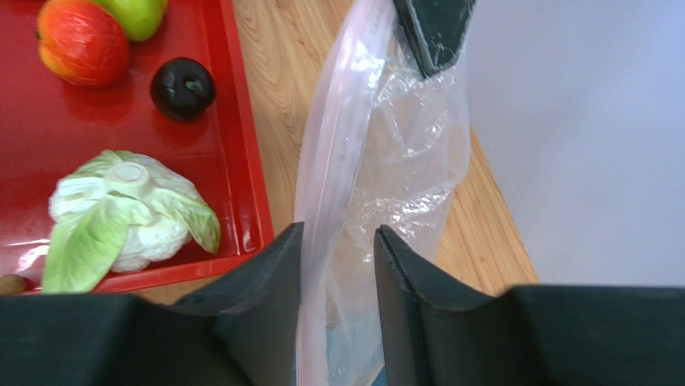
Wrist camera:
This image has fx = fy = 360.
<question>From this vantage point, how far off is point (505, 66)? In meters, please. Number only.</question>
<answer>0.538</answer>
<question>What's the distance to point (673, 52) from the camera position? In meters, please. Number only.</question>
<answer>0.379</answer>
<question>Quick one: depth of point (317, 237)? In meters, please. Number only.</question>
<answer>0.132</answer>
